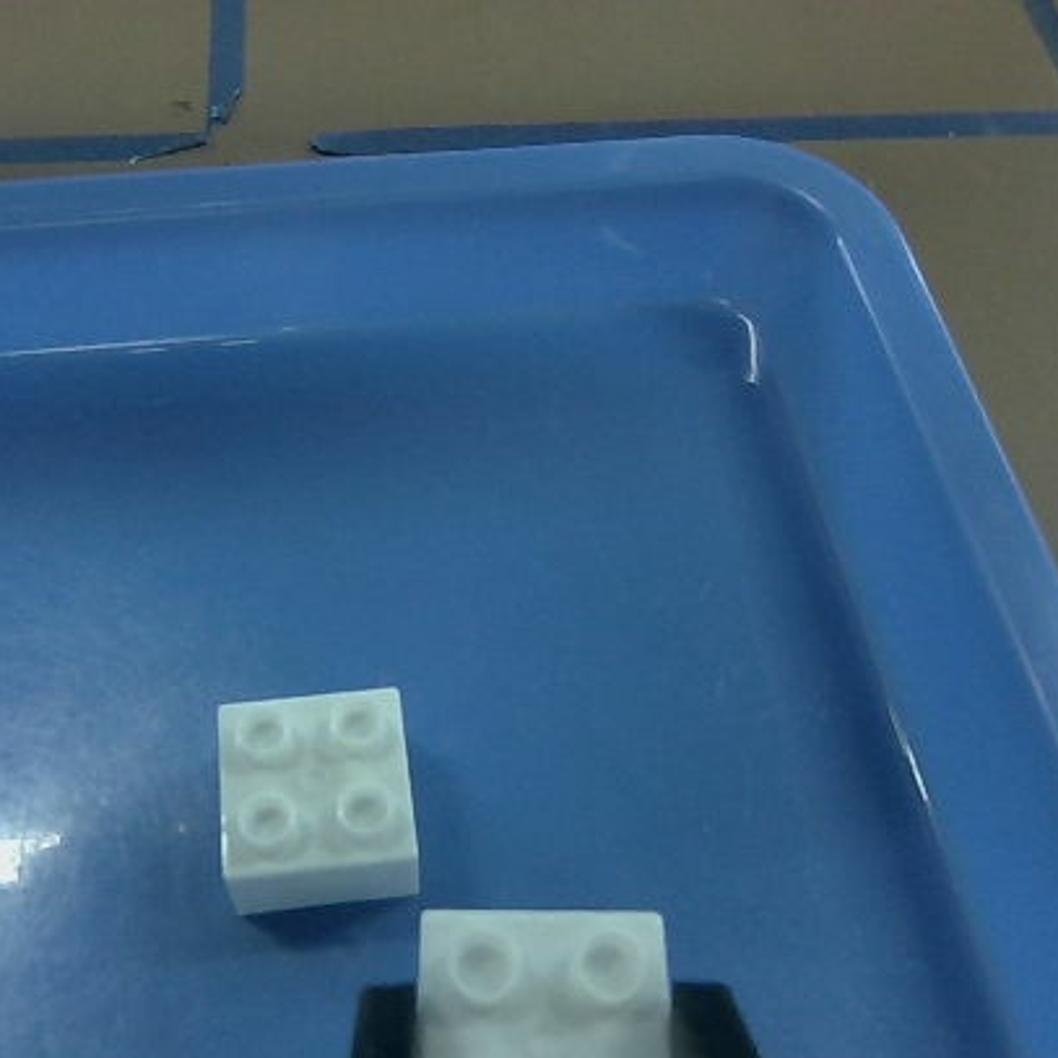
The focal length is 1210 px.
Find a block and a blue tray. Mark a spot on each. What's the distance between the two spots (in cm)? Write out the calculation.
Block: pixel (313, 768), depth ≈ 20.6 cm
Blue tray: pixel (591, 448), depth ≈ 26.9 cm
Gap in the image plane ≈ 8.4 cm
Depth gap = 26.9 − 20.6 = 6.3 cm
Distance = √(gap in the image plane² + depth gap²) = √(8.4² + 6.3²) = 10.5 cm
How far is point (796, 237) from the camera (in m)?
0.27
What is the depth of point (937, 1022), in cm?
20.6
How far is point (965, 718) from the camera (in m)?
0.22
